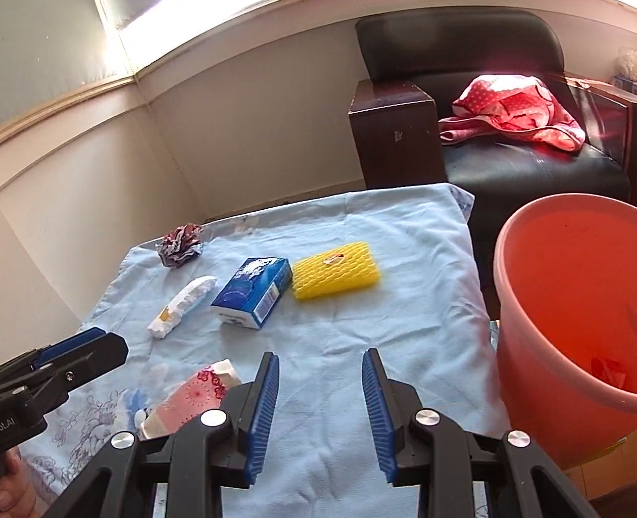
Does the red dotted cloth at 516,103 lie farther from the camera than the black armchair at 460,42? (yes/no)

No.

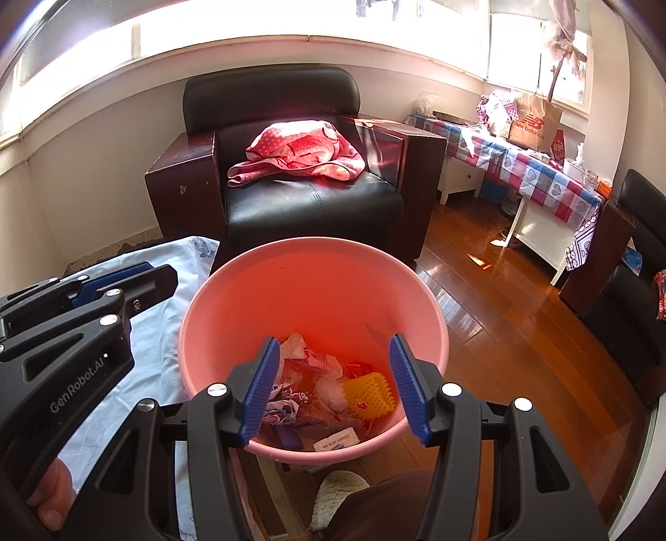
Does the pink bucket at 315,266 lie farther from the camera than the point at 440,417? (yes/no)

Yes.

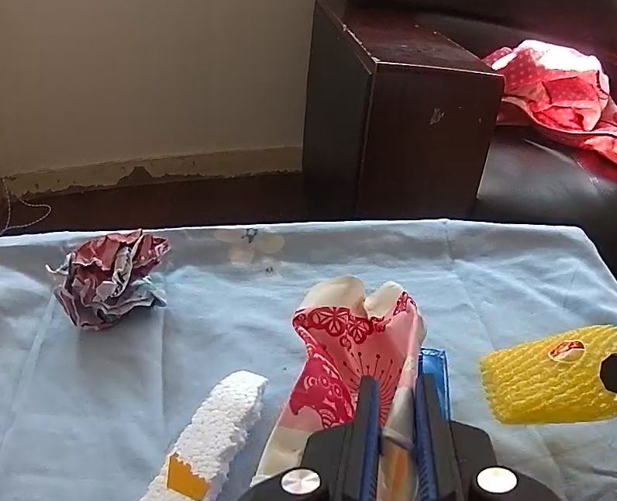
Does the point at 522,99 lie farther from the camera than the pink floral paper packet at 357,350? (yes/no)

Yes.

